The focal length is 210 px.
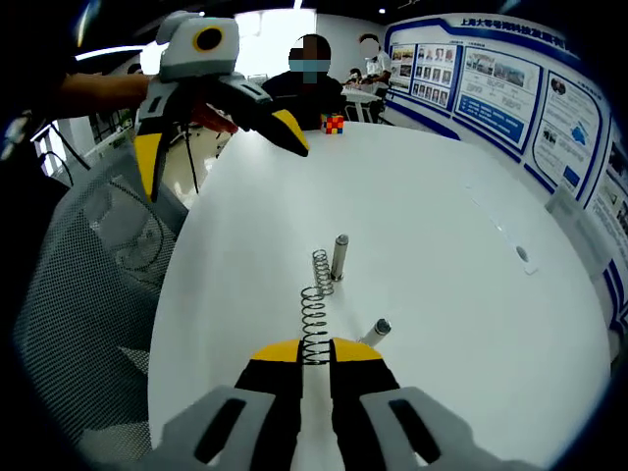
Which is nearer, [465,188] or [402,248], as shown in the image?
[402,248]

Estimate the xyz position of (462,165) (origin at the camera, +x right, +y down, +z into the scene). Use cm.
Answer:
(46.6, -24.9, 51.2)

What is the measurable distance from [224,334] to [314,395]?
0.10 m

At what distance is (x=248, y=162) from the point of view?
1.339 ft

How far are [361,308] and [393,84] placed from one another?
4.47m

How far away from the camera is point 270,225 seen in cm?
27.2

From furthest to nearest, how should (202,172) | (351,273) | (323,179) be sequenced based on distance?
(202,172)
(323,179)
(351,273)

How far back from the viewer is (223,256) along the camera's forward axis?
0.23m

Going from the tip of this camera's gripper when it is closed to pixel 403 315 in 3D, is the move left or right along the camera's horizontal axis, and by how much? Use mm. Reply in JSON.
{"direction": "right", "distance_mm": 84}

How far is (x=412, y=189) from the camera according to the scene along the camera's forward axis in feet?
1.18

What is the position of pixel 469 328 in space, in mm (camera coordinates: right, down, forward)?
(172, 97, 174)

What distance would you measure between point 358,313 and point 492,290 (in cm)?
20.2

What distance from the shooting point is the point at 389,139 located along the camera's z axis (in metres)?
0.57

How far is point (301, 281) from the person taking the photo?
215mm

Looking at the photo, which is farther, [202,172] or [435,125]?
[435,125]

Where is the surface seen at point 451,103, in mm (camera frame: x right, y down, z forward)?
(1774, -1841, 1836)

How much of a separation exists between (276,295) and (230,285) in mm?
53

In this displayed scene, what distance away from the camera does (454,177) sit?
43.2 centimetres

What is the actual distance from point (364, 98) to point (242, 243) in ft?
6.95

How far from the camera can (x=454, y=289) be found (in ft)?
0.69

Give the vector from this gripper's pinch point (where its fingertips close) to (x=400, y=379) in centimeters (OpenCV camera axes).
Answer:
(7.0, 6.0, 2.0)

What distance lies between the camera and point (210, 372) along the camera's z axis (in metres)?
0.14

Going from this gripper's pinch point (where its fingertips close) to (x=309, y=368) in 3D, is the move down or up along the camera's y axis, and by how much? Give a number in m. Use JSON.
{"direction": "down", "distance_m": 0.045}

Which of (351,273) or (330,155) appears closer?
(351,273)

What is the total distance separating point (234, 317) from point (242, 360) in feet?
0.15

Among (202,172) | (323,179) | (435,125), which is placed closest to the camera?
(323,179)

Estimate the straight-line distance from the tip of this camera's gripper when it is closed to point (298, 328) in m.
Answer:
0.06
